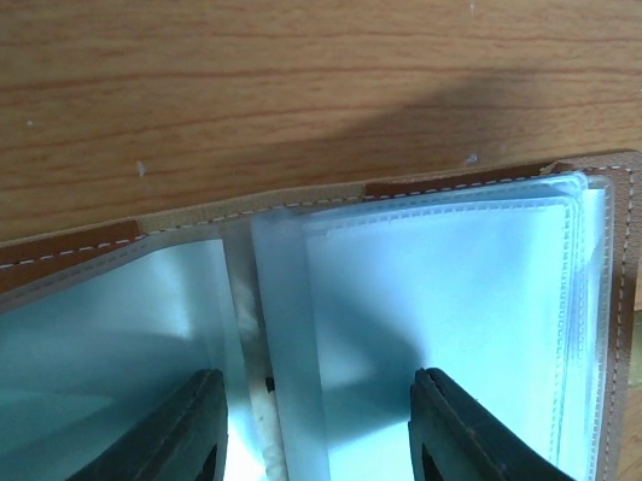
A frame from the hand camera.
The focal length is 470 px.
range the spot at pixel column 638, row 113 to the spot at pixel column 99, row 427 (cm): 16.1
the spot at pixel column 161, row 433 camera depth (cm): 6.8
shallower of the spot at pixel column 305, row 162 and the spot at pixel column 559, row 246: spot at pixel column 305, row 162
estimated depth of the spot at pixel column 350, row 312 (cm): 10.0
